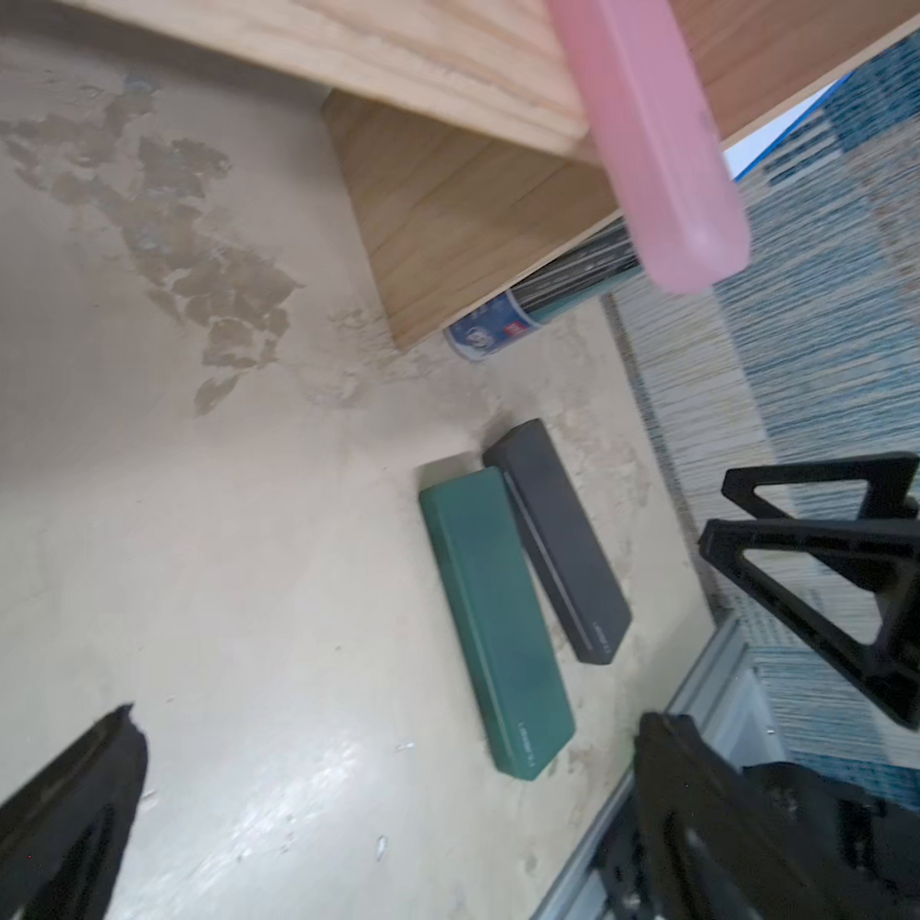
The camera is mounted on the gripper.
### sideways offset the dark green case near [466, 506] vs gripper
No need to be exact.
right: 5 centimetres

### What's the z-distance of the dark green case near [466, 506] from the camera? No need to be exact.
about 38 centimetres

